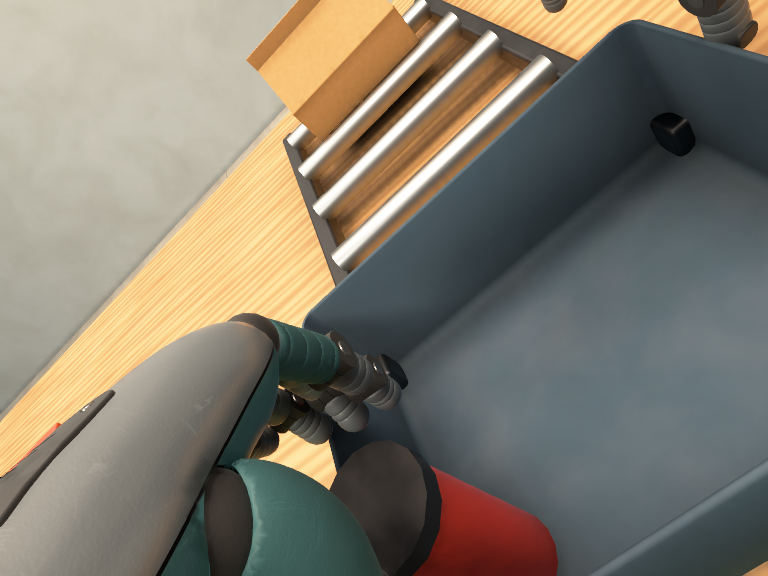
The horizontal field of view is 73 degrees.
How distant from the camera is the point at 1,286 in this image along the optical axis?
10.924 ft

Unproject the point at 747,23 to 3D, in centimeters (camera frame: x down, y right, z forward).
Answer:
(-9.7, 13.3, 19.0)

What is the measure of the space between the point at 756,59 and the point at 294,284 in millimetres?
367

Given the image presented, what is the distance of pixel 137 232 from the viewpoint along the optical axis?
11.078 feet

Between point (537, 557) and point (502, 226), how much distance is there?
162 mm

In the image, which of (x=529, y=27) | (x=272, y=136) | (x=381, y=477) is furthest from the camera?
(x=272, y=136)

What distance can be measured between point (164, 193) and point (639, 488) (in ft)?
11.404

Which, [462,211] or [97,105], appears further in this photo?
[97,105]

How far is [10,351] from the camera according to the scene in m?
3.621

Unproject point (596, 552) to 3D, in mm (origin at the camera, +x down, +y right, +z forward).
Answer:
(106, 85, 207)

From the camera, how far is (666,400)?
0.219 metres

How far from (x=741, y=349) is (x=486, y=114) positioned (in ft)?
0.709

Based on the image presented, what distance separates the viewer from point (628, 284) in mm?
256

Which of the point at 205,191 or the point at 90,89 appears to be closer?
the point at 90,89

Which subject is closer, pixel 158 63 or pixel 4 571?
pixel 4 571

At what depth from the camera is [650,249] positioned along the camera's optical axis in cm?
25.8

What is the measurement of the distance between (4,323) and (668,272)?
4211 millimetres

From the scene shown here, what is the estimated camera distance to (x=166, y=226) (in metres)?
3.409

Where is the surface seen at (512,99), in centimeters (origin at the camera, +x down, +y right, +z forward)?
(-12.6, 8.6, 34.8)

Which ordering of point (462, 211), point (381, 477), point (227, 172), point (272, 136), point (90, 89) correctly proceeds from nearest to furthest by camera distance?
point (381, 477) → point (462, 211) → point (272, 136) → point (90, 89) → point (227, 172)

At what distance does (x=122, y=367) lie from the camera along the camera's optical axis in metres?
0.642

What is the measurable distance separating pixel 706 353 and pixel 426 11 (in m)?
0.445

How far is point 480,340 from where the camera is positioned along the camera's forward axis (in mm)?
298
